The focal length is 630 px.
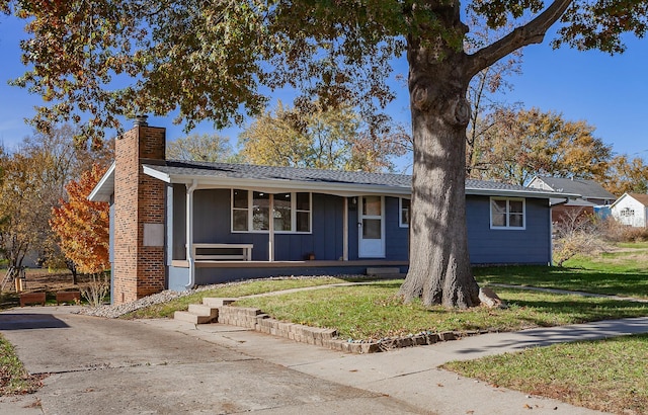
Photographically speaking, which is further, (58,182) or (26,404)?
(58,182)

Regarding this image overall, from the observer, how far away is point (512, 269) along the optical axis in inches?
820

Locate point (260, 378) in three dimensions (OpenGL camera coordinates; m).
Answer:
(-0.71, -1.92, -7.06)

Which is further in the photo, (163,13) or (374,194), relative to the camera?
(374,194)

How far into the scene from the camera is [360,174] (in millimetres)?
23781

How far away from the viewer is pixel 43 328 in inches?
464

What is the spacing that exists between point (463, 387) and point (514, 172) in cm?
4621

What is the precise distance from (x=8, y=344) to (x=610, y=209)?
57.6 m

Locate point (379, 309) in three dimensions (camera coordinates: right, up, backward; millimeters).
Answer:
(938, -1730, -10664)

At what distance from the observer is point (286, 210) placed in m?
19.3

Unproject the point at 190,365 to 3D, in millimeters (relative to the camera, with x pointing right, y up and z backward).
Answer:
(-1644, -1956, -7742)

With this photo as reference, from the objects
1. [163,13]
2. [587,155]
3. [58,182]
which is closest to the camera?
[163,13]

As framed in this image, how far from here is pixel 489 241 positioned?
22344 mm

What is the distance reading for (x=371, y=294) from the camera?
1283cm

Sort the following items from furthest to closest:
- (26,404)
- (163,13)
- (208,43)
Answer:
(163,13) > (208,43) > (26,404)

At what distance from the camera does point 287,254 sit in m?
19.1

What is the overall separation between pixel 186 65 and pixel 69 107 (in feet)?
8.57

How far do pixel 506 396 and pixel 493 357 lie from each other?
149cm

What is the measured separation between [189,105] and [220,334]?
15.7 feet

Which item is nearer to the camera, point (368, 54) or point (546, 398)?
point (546, 398)

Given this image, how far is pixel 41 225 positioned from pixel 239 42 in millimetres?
25622

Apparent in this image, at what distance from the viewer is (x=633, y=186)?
67375 millimetres

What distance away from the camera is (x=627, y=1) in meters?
11.1
